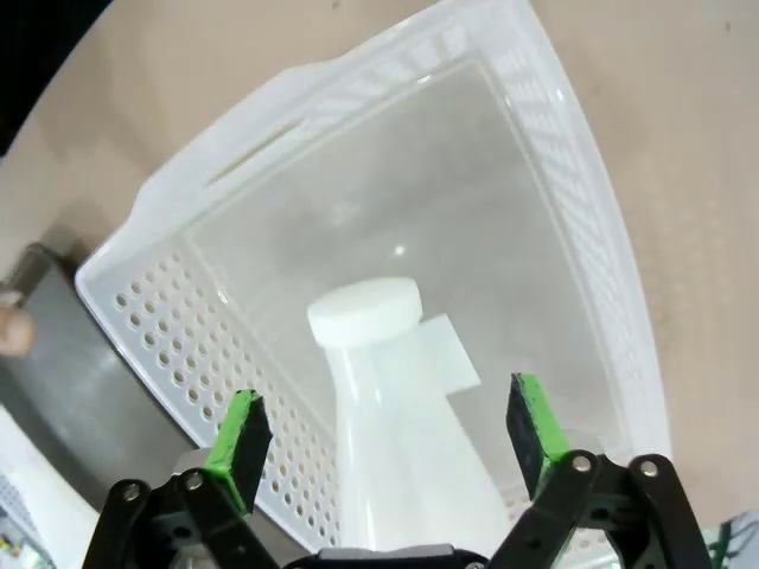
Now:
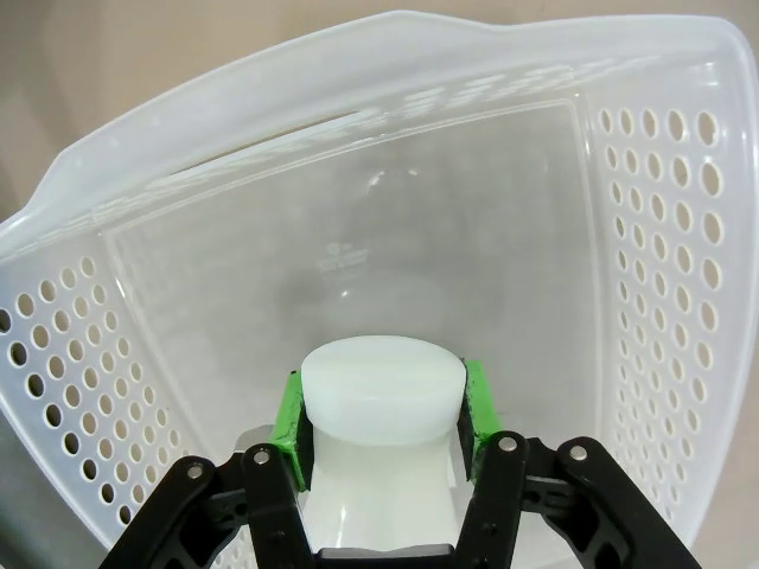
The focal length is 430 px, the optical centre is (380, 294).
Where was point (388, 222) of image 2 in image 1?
[369, 181]
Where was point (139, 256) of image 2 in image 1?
[211, 244]
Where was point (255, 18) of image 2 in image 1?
[245, 68]
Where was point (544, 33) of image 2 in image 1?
[368, 52]
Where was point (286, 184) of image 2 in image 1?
[295, 172]
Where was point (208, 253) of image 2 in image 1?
[256, 230]
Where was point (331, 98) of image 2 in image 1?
[272, 126]
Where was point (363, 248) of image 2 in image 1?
[357, 203]
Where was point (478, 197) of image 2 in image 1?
[427, 149]
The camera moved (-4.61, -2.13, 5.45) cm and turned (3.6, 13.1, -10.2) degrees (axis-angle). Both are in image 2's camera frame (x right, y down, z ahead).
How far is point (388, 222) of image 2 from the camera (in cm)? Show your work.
In image 1: (369, 181)
Lens distortion: small
Without the rotation = (369, 181) rotated by (-3.6, -13.1, 10.2) degrees = (288, 198)
Parallax in x = 288 − 388 = -100 px
Pixels from centre = 288 − 380 = -92 px
Depth = (focal length × move right − pixels from centre × move ahead) ÷ parallax = (430 × (-4.61) − (-92) × 5.45) ÷ (-100) = (-1982.3 − (-501.4)) ÷ (-100) = -1480.9 ÷ (-100) = 14.8 cm
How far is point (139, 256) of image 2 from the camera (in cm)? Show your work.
In image 1: (211, 244)
Lens distortion: too large to triangulate
Estimated depth ≈ 15.2 cm
